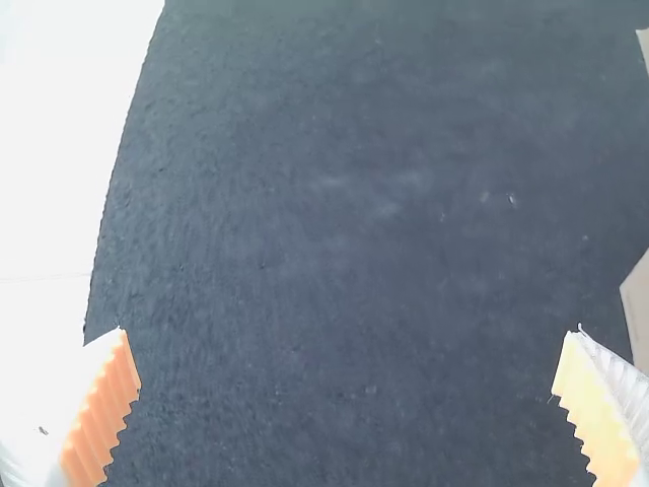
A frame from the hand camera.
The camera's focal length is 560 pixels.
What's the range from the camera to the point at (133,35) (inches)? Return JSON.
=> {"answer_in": 20.7}
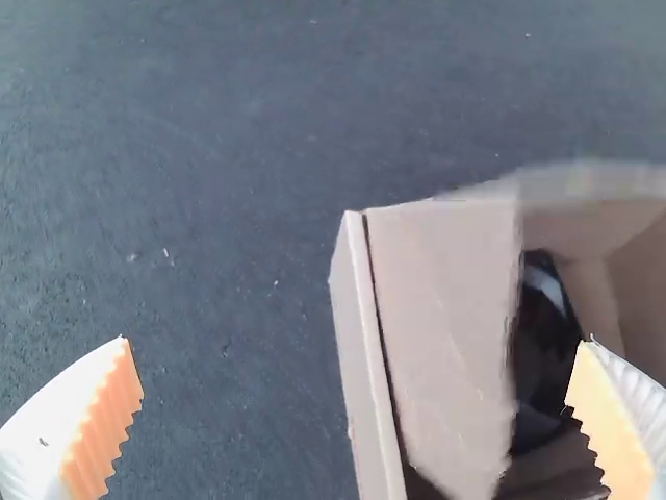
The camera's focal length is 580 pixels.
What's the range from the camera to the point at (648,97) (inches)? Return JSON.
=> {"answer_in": 15.2}
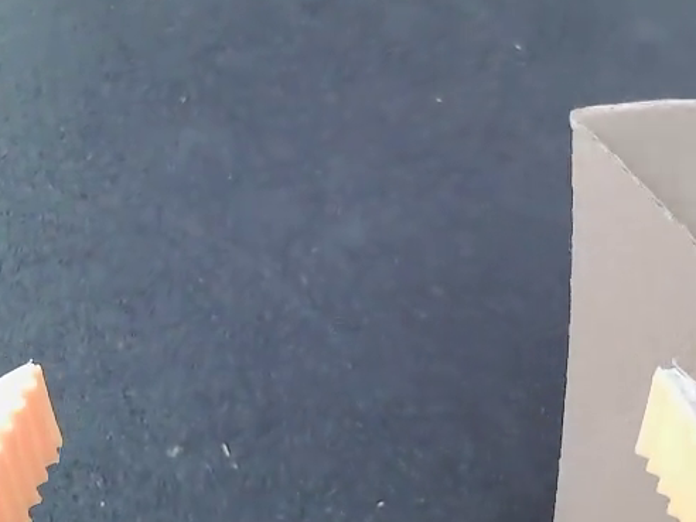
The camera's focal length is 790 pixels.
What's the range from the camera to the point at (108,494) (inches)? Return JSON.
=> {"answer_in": 10.7}
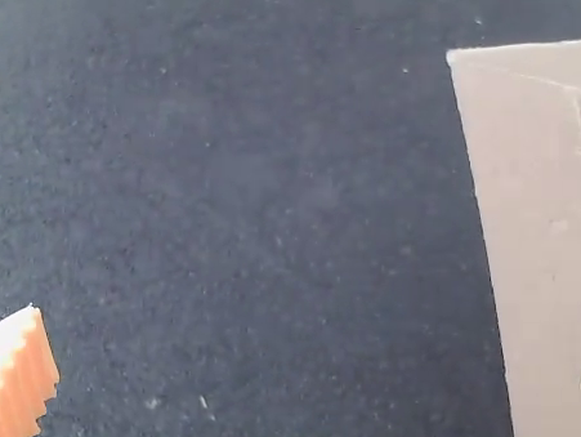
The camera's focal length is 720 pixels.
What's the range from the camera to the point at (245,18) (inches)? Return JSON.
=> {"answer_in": 14.1}
